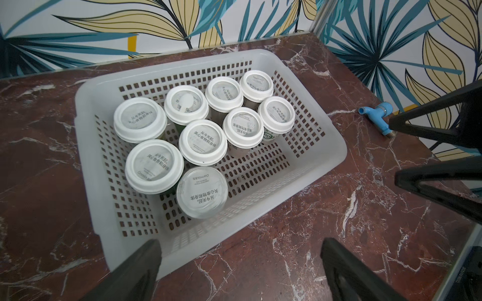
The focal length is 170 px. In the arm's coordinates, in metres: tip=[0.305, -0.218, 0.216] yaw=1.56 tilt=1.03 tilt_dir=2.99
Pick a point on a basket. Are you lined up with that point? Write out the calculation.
Basket: at (336, 146)
Spot straight below the gripper: (211, 253)
Gap right in the image ≈ 0.186 m
Gap up in the image ≈ 0.144 m
Image right, in the arm's axes = (cos(yaw), sin(yaw)) = (cos(1.56), sin(1.56)) = (0.011, 1.000)
Image up, in the arm's axes = (-sin(yaw), cos(yaw)) = (-1.000, 0.011)
Move = gap right · image right + gap up · image up = 0.186 · (0.011, 1.000) + 0.144 · (-1.000, 0.011) = (-0.142, 0.188) m
Goal = tip + move = (0.305, -0.218) + (-0.142, 0.188) = (0.163, -0.030) m
Distance to move = √((-0.142)² + 0.188²) = 0.236 m
Lined up (within 0.02 m)? 0.236 ≥ 0.02, so no
